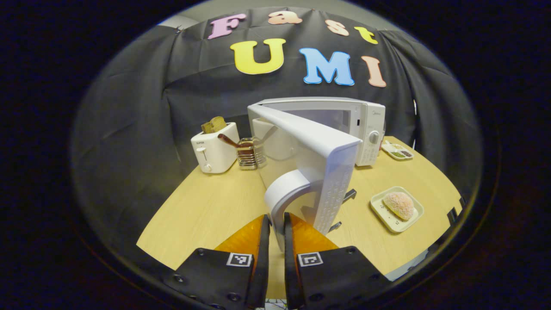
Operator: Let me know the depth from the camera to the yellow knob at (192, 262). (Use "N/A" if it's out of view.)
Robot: N/A
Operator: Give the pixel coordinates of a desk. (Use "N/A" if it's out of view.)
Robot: (206, 211)
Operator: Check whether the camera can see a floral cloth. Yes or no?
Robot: no
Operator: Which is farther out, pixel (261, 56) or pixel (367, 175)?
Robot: pixel (261, 56)
